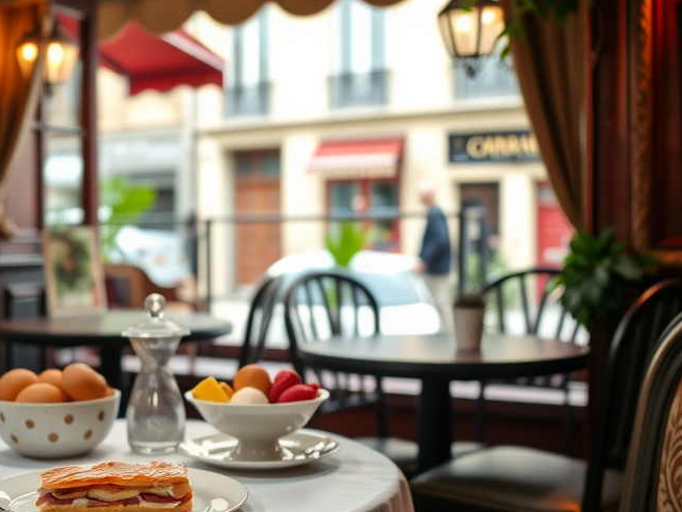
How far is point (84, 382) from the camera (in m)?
1.392
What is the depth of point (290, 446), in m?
1.412
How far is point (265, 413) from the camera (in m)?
1.356
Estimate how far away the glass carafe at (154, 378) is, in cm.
144.9
